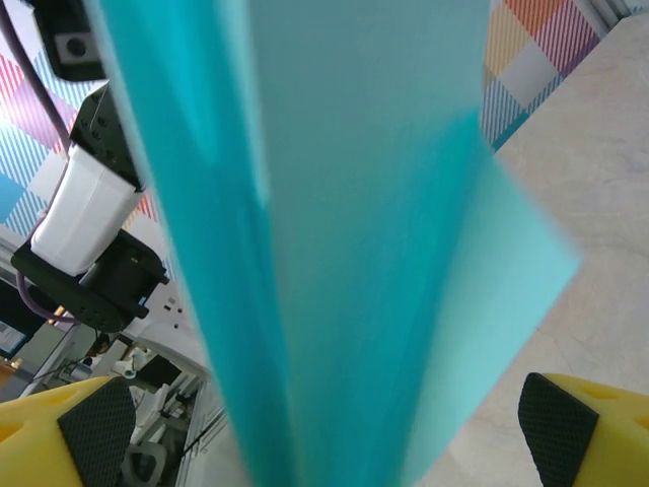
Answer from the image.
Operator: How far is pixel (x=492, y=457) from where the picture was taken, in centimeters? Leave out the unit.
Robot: 38.8
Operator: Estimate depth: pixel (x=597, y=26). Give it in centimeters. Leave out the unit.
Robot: 71.4
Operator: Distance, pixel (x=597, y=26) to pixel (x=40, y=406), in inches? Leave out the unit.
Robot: 37.3
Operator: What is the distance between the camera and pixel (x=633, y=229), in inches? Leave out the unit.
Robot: 16.3
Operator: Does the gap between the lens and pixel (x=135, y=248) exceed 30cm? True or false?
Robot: true
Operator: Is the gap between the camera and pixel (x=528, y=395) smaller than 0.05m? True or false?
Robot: false
